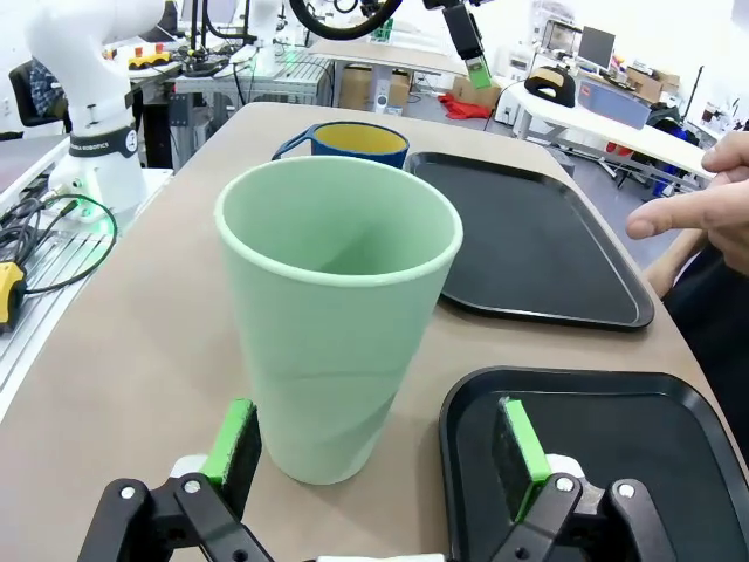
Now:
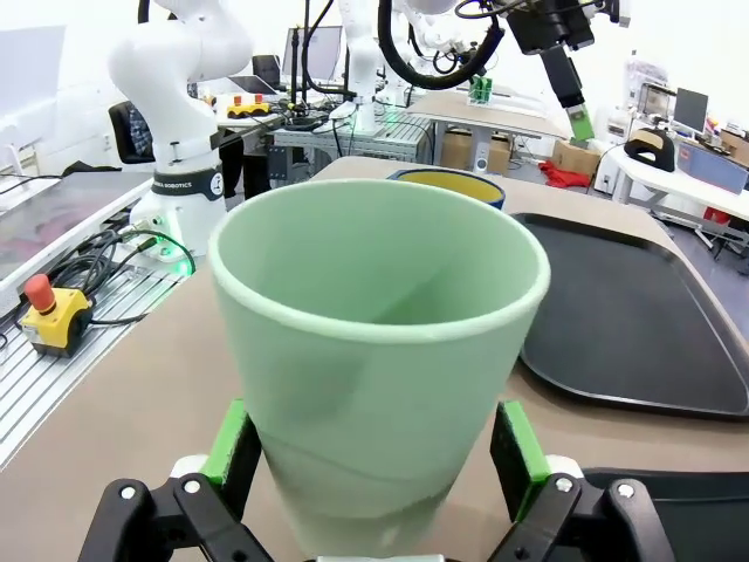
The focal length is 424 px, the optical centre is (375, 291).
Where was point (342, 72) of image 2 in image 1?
[241, 13]
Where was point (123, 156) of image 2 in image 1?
[25, 119]
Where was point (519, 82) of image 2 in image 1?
[419, 20]
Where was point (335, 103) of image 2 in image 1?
[234, 46]
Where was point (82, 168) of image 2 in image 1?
out of view
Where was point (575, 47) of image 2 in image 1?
[477, 4]
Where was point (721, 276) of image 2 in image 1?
[624, 203]
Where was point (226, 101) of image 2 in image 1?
[127, 53]
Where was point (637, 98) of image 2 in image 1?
[541, 34]
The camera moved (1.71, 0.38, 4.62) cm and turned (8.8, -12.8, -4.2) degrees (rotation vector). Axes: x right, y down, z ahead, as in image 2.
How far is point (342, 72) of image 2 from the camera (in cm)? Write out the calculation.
Match in image 1: (241, 13)
Lens distortion: too large to triangulate
Depth by eye ~ 211.9 cm
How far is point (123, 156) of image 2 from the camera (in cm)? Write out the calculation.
Match in image 1: (25, 119)
Lens distortion: too large to triangulate
Depth by eye ~ 208.1 cm
